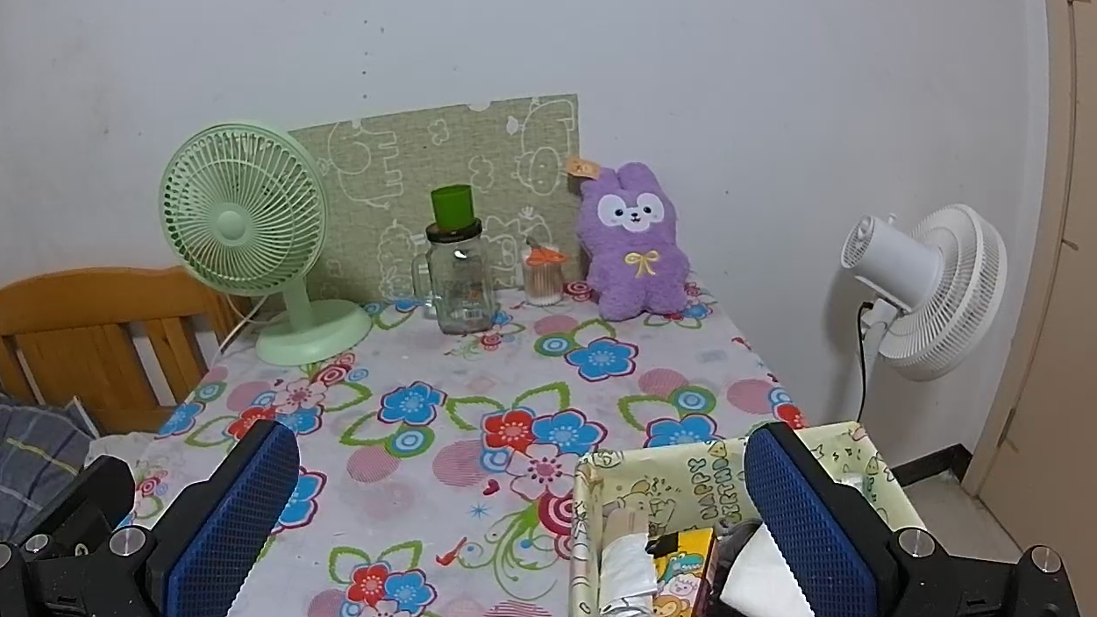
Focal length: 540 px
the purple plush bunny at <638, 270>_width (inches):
5
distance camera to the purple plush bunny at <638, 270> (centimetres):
69
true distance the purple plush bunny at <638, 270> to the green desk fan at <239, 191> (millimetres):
497
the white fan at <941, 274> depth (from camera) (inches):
25
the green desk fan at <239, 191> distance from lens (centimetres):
55
